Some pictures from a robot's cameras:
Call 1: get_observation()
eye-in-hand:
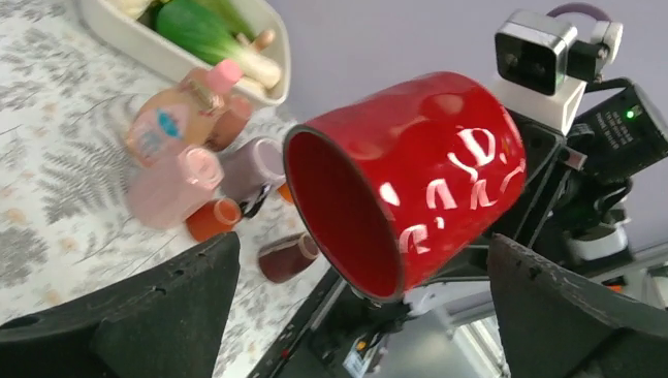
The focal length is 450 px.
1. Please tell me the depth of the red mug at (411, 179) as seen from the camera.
16.1 cm
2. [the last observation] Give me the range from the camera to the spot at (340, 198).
22.0 cm
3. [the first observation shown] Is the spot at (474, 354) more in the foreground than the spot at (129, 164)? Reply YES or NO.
NO
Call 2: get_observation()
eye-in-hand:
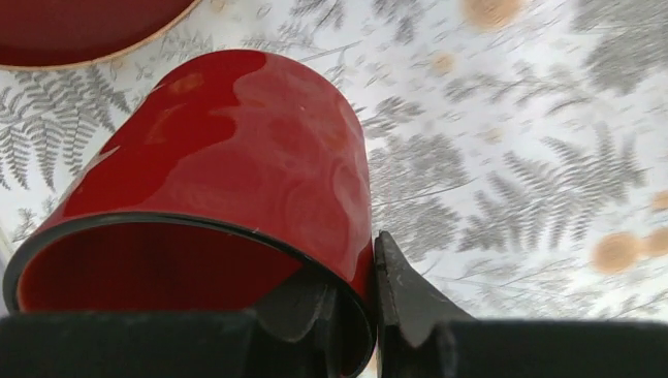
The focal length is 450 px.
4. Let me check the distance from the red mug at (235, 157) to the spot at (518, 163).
28.0 cm
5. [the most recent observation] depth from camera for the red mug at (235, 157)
10.4 cm
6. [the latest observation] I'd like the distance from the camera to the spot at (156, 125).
11.3 cm
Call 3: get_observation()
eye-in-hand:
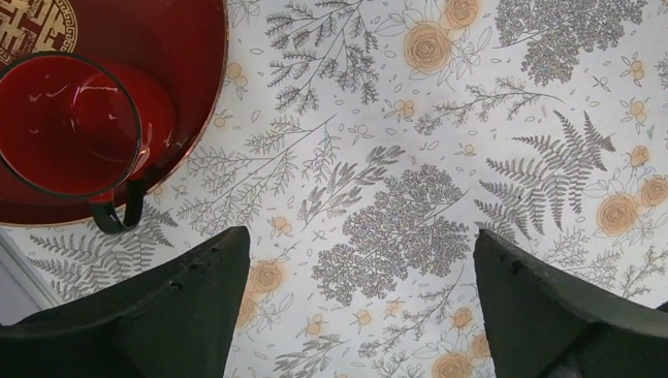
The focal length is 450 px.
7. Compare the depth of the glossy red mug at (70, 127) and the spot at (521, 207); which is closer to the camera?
the glossy red mug at (70, 127)
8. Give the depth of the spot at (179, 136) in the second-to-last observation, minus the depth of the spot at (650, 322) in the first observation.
3.8 cm
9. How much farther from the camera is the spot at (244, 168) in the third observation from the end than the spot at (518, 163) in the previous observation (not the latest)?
35.5 cm
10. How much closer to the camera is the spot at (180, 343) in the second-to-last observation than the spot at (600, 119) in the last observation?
34.1 cm
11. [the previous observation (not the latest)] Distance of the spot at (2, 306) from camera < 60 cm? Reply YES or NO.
YES
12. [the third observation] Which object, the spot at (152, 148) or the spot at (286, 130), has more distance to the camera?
the spot at (286, 130)
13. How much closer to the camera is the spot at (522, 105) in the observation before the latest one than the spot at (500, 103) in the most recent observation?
5.6 cm
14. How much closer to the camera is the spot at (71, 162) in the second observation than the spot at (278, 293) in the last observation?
7.7 cm
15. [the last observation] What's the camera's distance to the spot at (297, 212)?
38.7 cm
